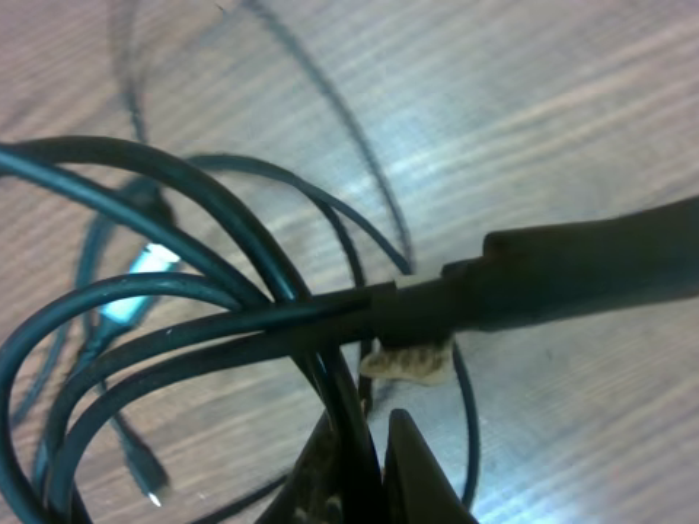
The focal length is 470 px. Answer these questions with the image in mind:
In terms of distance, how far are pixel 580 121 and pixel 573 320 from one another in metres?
0.103

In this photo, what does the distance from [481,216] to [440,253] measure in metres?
0.029

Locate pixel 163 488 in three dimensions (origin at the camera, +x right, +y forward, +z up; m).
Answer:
(-0.101, 0.265, -0.124)

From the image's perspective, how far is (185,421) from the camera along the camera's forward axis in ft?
0.863

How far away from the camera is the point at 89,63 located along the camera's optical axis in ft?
0.868

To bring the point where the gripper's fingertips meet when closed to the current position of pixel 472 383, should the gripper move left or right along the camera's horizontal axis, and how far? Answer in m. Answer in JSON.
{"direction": "right", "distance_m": 0.058}

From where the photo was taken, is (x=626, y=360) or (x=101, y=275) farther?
(x=101, y=275)

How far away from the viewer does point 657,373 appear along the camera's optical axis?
232 millimetres

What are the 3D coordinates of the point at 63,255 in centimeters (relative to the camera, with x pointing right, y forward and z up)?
(-15.6, 26.9, 0.4)

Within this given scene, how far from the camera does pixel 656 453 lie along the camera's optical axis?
233 mm

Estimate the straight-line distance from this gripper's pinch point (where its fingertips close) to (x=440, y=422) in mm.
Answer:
165

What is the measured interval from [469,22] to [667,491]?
0.869ft

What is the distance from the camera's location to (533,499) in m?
0.242

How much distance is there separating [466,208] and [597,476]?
156 mm

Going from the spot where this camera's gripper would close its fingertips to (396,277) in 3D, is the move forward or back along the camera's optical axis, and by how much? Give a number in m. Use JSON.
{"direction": "forward", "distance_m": 0.153}

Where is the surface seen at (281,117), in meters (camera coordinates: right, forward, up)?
(-0.035, 0.253, 0.077)

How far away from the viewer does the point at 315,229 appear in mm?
252

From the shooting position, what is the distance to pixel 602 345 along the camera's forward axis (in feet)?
0.773

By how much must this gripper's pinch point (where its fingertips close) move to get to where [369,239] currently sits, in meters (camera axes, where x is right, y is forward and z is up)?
(0.004, 0.154, 0.046)

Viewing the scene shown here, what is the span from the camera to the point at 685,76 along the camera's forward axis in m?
0.227

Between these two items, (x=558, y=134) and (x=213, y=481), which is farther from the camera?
(x=213, y=481)

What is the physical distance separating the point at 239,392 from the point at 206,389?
0.019m

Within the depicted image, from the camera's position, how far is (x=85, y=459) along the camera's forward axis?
0.270 metres

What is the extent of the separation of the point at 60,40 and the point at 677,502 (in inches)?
16.21

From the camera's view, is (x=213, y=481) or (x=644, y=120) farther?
(x=213, y=481)
